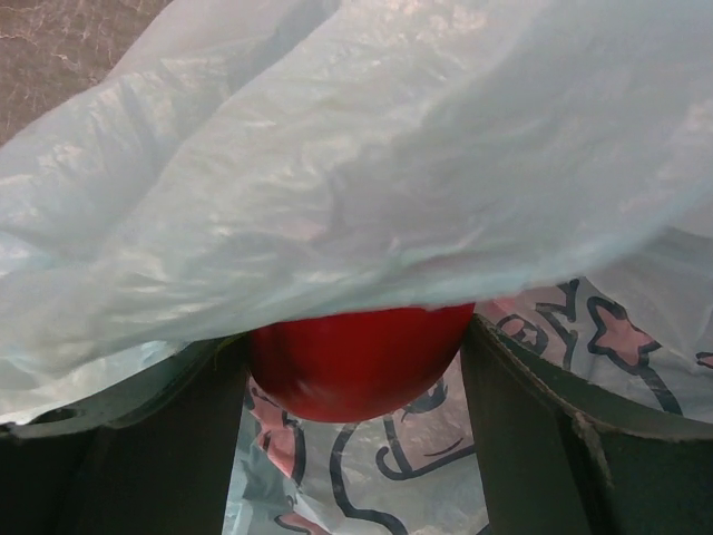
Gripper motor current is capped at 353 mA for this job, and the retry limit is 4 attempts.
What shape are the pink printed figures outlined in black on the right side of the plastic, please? Star-shaped
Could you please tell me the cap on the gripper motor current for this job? The gripper motor current is capped at 353 mA.
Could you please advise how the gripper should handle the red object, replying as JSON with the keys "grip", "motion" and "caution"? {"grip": "gentle but secure, with a finger on each side", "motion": "lift slowly and steadily", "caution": "keep the loose plastic from snagging on the fingers"}
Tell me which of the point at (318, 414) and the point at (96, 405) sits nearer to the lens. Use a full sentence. The point at (318, 414) and the point at (96, 405) differ in depth, and the closer of them is the point at (96, 405).
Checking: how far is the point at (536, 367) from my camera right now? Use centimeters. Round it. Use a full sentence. From where the picture was taken, the point at (536, 367) is about 10cm away.
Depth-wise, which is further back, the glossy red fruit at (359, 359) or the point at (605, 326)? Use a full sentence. Between the point at (605, 326) and the glossy red fruit at (359, 359), the one that lies farther from the camera is the point at (605, 326).
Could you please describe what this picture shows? A glossy red, rounded object sits between two dark gripper fingers, partly covered by a pale, crinkled plastic bag, with more printed plastic behind it.
